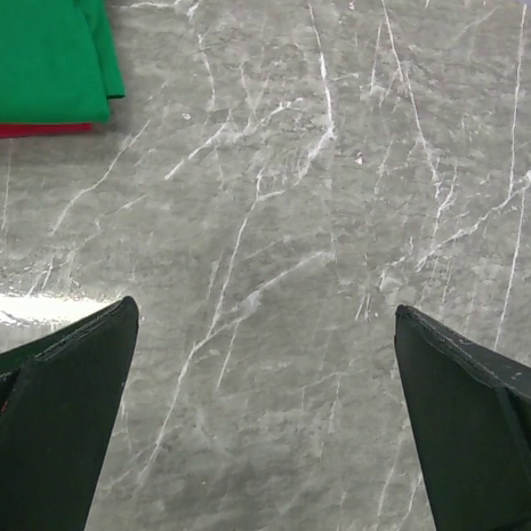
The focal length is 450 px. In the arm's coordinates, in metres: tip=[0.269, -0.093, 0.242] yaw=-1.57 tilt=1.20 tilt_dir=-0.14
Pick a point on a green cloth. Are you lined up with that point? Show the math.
Green cloth: at (14, 51)
Spot straight below the gripper: (177, 360)
Error right in the image ≈ -0.135 m
Error up in the image ≈ 0.195 m
Image right, in the arm's axes = (cos(yaw), sin(yaw)) = (cos(-1.57), sin(-1.57)) = (0.001, -1.000)
Image up, in the arm's axes = (-sin(yaw), cos(yaw)) = (1.000, 0.001)
Move = error right · image right + error up · image up = -0.135 · (0.001, -1.000) + 0.195 · (1.000, 0.001) = (0.195, 0.135) m
Target = tip + move = (0.269, -0.093) + (0.195, 0.135) = (0.464, 0.042) m
Distance to move = √(0.195² + 0.135²) = 0.237 m
Lined up (within 0.02 m)? 0.237 ≥ 0.02, so no
